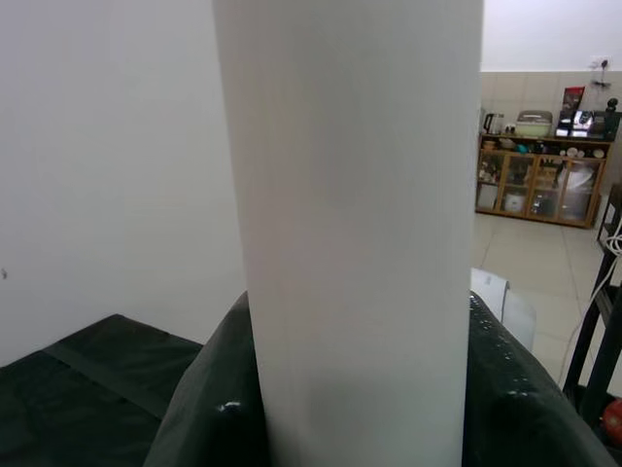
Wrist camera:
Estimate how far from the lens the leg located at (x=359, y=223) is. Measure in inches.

Roughly 2.2 inches.

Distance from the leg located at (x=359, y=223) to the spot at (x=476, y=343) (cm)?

Roughly 3.1 centimetres.

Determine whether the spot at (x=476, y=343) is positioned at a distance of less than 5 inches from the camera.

Yes.

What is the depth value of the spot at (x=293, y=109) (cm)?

Roughly 5.4 centimetres.

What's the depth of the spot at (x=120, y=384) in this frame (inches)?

Roughly 17.7 inches.

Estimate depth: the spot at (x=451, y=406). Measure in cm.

Roughly 6.1 centimetres.

